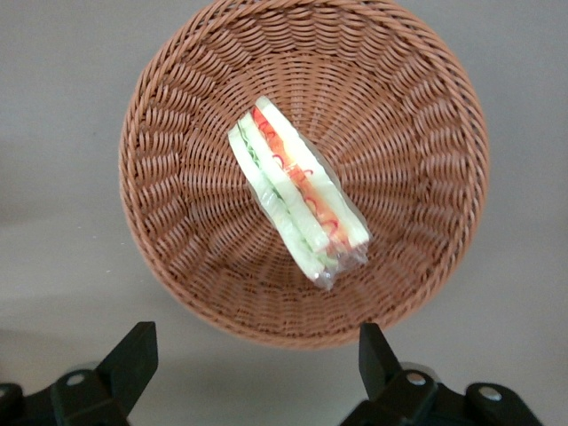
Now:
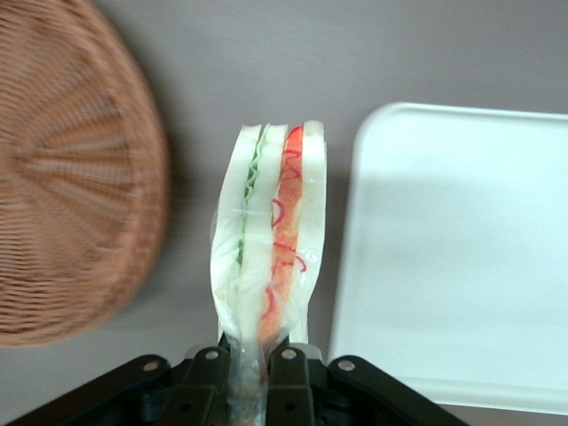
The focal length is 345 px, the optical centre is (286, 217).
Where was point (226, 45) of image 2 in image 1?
[484, 38]
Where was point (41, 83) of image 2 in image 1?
[331, 107]
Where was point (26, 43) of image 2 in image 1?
[319, 76]
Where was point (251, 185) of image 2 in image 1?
moved
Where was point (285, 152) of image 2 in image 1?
moved
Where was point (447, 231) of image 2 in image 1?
out of view
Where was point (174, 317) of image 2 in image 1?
[444, 294]
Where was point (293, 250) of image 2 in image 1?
moved
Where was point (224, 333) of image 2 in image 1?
on the gripper
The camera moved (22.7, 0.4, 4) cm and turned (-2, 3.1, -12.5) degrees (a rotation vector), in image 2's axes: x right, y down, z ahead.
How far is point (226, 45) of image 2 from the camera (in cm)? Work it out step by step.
In image 1: (484, 38)
Lens distortion: small
Corrected for the turn = (484, 38) rotated by (2, -3.1, 12.5) degrees = (497, 73)
Parallax in x = 497 - 226 = 271 px
Pixels from centre = 497 - 286 = 211 px
Depth = (focal length · move right - pixels from centre · move ahead) / parallax = (345 · 22.7 - 211 · 4) / 271 = (7831.5 - 844) / 271 = 6987.5 / 271 = 25.8 cm
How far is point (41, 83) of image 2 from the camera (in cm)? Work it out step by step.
In image 1: (331, 107)
Lens distortion: small
Corrected for the turn = (331, 107) rotated by (2, -3.1, 12.5) degrees = (337, 105)
Parallax in x = 337 - 41 = 296 px
Pixels from centre = 337 - 286 = 51 px
Depth = (focal length · move right - pixels from centre · move ahead) / parallax = (345 · 22.7 - 51 · 4) / 296 = (7831.5 - 204) / 296 = 7627.5 / 296 = 25.8 cm
